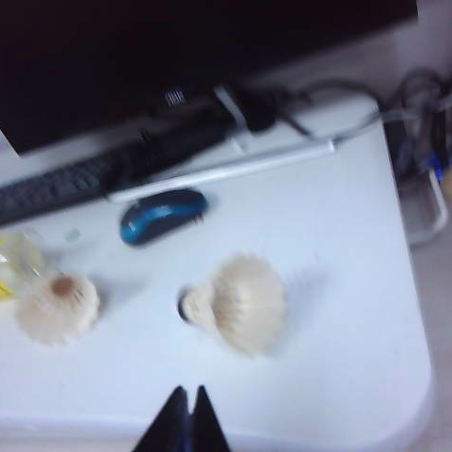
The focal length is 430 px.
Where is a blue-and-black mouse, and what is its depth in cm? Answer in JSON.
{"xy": [157, 214], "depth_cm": 42.8}
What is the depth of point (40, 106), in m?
0.56
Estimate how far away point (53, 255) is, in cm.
50.8
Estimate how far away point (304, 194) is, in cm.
40.6
